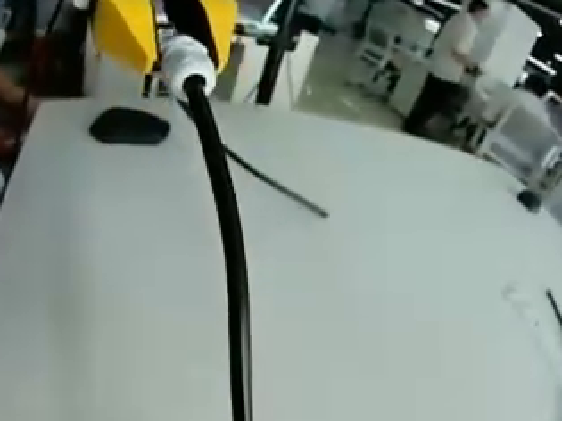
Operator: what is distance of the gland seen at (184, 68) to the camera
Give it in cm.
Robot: About 12.9 centimetres
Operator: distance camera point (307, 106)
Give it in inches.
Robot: About 130.9 inches
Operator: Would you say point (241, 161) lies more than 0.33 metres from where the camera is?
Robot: Yes
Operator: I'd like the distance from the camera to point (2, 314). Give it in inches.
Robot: About 8.1 inches
